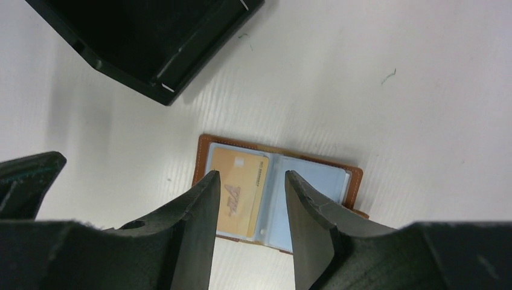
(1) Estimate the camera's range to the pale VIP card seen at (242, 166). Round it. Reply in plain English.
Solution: Maybe 10 in.
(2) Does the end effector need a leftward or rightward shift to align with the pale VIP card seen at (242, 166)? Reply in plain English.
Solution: That's left.
